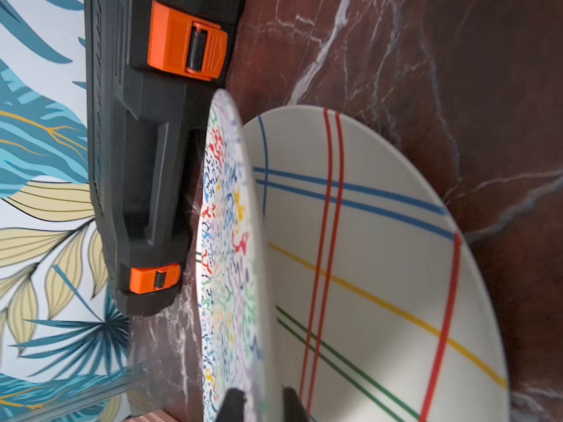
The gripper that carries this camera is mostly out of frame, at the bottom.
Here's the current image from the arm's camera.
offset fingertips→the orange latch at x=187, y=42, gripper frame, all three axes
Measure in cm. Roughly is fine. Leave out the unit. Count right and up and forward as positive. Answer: [-5, +11, +17]
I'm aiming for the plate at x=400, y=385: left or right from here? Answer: right
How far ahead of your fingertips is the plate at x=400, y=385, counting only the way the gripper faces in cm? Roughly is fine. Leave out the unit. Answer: 3
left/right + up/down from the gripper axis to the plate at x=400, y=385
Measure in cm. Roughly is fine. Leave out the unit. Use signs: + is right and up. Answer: [+6, -3]
